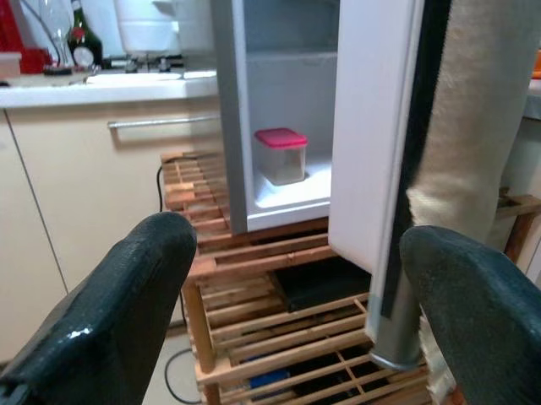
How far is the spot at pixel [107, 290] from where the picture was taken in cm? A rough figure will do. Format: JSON {"value_cm": 6}
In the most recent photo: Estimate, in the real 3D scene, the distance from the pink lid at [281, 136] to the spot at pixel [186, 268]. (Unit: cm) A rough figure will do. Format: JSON {"value_cm": 44}
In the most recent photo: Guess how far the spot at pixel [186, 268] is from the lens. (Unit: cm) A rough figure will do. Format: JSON {"value_cm": 10}
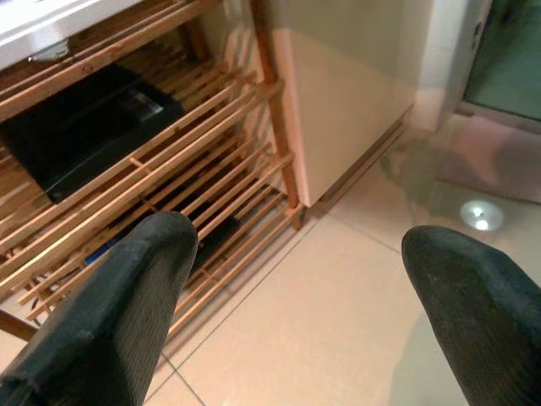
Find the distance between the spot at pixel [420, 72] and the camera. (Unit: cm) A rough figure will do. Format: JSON {"value_cm": 102}
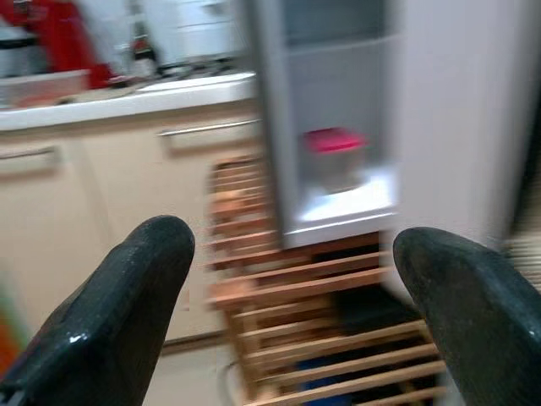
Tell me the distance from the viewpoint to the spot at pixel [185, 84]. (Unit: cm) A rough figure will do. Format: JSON {"value_cm": 76}
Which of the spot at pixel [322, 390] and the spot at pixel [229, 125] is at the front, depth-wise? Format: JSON {"value": "spot at pixel [322, 390]"}
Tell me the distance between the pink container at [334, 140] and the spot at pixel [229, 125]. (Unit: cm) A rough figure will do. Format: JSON {"value_cm": 37}
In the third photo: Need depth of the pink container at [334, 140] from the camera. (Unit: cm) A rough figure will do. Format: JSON {"value_cm": 44}
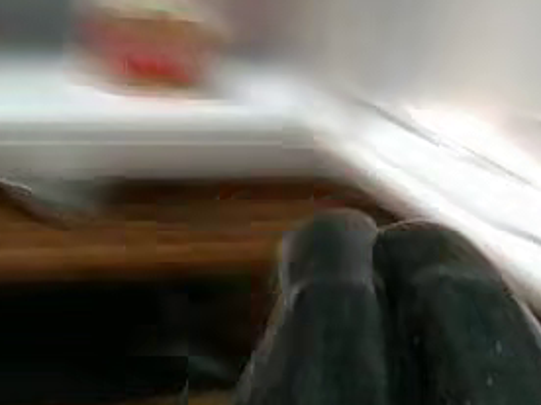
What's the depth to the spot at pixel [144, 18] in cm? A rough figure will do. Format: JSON {"value_cm": 43}
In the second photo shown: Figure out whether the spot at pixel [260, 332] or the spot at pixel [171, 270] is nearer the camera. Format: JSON {"value": "spot at pixel [171, 270]"}
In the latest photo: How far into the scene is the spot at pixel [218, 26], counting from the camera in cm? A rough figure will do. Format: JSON {"value_cm": 46}
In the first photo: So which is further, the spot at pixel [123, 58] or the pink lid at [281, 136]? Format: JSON {"value": "spot at pixel [123, 58]"}
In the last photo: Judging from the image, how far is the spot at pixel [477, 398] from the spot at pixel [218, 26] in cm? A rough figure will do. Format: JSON {"value_cm": 42}
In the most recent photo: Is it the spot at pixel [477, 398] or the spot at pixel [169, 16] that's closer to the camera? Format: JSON {"value": "spot at pixel [477, 398]"}
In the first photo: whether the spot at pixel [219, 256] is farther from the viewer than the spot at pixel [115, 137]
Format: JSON {"value": false}
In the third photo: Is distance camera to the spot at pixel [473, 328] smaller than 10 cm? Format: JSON {"value": true}
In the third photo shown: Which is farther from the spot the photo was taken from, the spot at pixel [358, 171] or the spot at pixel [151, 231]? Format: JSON {"value": "spot at pixel [358, 171]"}
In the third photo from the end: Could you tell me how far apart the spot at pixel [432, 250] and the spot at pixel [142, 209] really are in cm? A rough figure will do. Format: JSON {"value_cm": 60}
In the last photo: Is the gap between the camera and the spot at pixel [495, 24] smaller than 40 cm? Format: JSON {"value": true}
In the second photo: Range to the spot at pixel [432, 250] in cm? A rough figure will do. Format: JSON {"value_cm": 8}
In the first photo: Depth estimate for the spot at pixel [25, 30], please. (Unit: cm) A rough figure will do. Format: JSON {"value_cm": 94}
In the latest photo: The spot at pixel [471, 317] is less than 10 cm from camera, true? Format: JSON {"value": true}
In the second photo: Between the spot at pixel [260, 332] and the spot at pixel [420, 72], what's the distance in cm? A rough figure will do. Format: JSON {"value_cm": 88}
